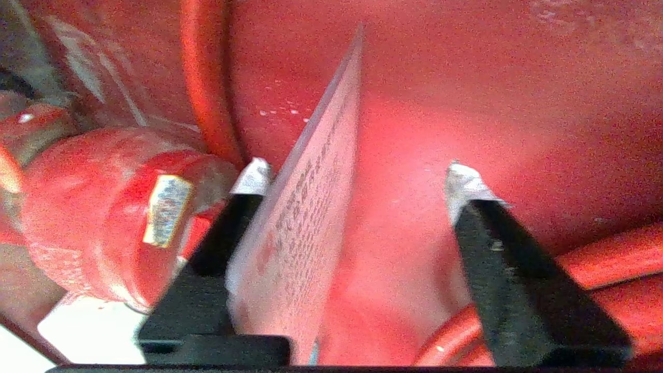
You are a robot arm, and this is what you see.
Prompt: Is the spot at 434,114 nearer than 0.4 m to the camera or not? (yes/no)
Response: Yes

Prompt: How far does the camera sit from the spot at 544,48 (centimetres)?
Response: 14 cm

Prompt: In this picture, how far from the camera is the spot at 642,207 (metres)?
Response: 0.16 m

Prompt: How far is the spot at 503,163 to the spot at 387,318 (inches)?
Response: 8 in

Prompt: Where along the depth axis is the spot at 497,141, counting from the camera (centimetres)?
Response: 17 cm

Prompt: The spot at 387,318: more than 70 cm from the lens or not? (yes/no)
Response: No

